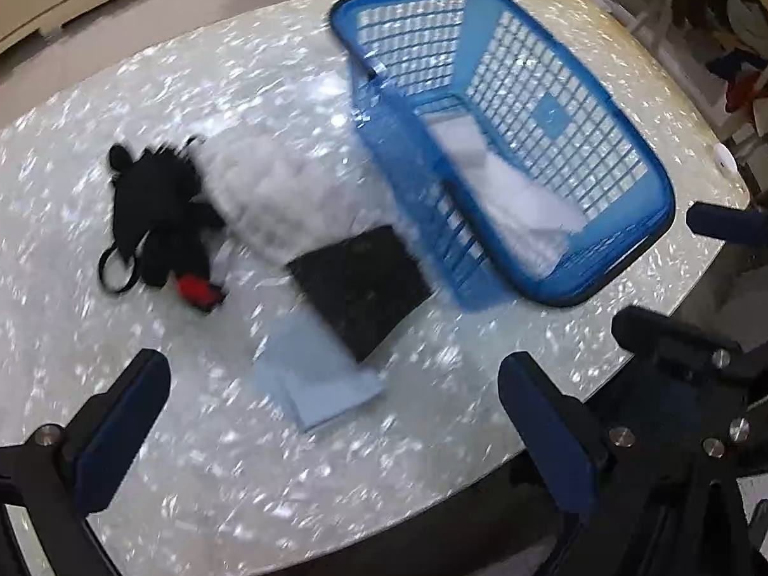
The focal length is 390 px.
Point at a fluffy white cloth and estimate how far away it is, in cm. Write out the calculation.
Position in the image: (275, 193)
Endpoints: (226, 221), (318, 163)
Apparent size = sqrt((318 - 226)^2 + (221 - 163)^2) = 109 px
True size ≈ 9.6 cm
Depth = focal length * true size / apparent size = 390 * 9.6 / 109 = 34.3 cm
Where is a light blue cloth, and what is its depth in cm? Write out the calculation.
Position in the image: (318, 377)
Endpoints: (271, 333), (349, 411)
Apparent size = sqrt((349 - 271)^2 + (411 - 333)^2) = 110 px
True size ≈ 8.6 cm
Depth = focal length * true size / apparent size = 390 * 8.6 / 110 = 30.5 cm
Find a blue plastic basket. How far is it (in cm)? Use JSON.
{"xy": [636, 167], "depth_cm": 23.3}
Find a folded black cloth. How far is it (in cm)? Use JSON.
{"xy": [363, 289], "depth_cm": 29.8}
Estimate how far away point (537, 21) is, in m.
0.271
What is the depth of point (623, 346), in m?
0.111
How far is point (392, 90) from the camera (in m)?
0.229
